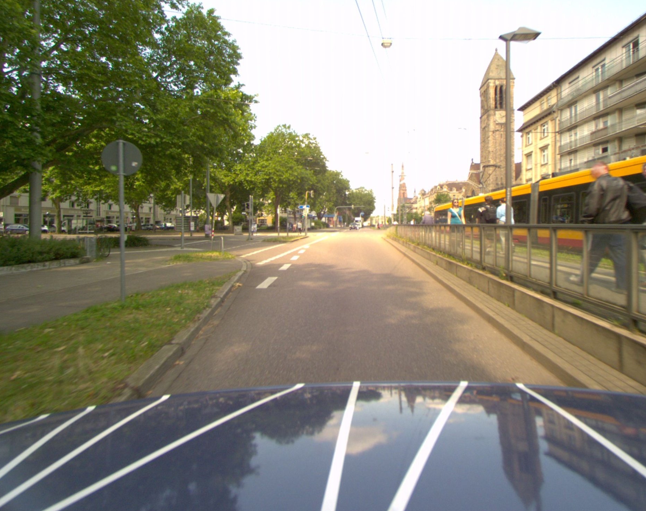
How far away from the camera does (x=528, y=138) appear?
4158 centimetres

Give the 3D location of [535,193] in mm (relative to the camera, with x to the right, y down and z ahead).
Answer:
(10159, -2927, 13885)

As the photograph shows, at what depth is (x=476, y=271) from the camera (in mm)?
6763

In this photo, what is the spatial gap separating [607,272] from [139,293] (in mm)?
8931

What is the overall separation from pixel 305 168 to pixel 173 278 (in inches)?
1809

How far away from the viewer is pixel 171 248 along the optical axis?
2178 cm

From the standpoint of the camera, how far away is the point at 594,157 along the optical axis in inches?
1127

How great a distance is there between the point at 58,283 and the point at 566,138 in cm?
4530

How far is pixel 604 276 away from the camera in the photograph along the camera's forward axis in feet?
13.0

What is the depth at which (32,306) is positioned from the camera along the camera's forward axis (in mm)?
6654

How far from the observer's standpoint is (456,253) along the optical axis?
7.89 m

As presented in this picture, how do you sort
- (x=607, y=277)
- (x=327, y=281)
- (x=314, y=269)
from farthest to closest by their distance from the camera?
1. (x=314, y=269)
2. (x=327, y=281)
3. (x=607, y=277)

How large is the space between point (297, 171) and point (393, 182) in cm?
1820

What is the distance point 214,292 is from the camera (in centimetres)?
758

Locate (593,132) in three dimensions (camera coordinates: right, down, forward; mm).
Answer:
(27513, -12414, 28361)

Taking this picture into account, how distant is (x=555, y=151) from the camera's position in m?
35.0

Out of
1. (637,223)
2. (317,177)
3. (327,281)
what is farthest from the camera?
(317,177)

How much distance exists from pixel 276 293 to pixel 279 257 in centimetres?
797

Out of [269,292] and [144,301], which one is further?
[269,292]

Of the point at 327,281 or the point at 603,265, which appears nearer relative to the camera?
the point at 603,265

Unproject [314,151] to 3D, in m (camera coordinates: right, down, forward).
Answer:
(-1.20, -17.05, 51.01)

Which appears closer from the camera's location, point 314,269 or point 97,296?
point 97,296

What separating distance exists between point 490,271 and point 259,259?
11050mm
